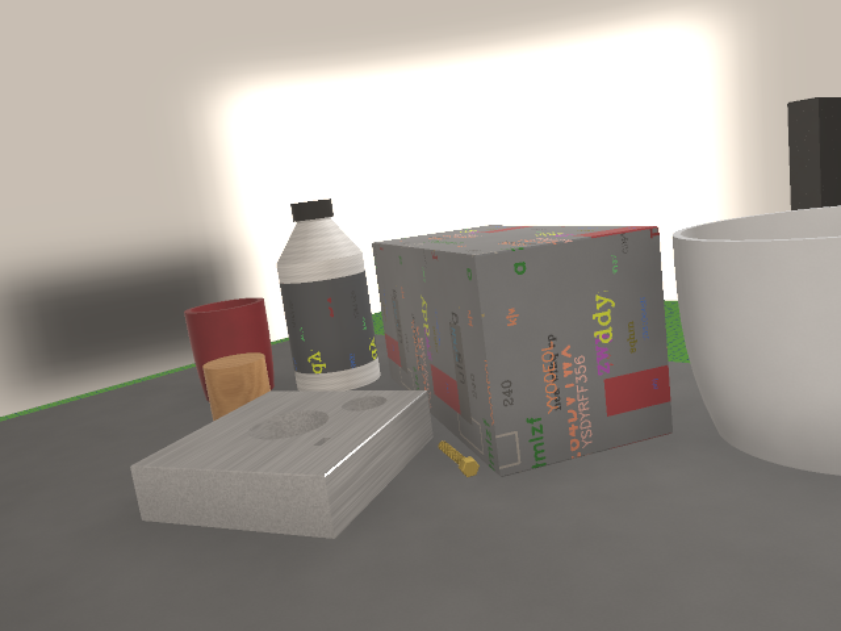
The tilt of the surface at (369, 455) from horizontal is 90°.
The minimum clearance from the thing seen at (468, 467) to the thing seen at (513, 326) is 0.6 centimeters.
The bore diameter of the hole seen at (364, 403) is 2.4 centimeters.
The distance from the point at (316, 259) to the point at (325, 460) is 21.3 centimeters.
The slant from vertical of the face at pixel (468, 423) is 0°.
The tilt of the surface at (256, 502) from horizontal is 90°.
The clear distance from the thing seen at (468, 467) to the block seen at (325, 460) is 1.2 centimeters.
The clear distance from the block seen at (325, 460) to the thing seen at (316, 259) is 7.8 centimeters.
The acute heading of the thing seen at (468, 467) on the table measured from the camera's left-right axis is 70°.
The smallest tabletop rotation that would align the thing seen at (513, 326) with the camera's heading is 15°.
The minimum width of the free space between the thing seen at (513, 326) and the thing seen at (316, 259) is 1.1 centimeters.
